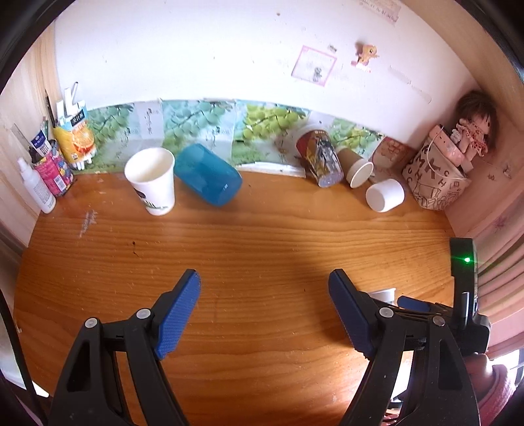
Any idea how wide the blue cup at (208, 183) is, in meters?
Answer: Close to 0.064 meters.
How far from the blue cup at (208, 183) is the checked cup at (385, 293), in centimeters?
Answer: They're about 28.2 centimeters apart.
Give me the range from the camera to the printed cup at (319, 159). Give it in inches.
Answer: Approximately 13.9 inches.
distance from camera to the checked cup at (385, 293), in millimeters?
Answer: Somewhere near 206 millimeters.
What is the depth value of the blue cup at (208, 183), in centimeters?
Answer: I'd estimate 27.9 centimeters.
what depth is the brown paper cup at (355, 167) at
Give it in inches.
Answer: I'd estimate 14.4 inches.
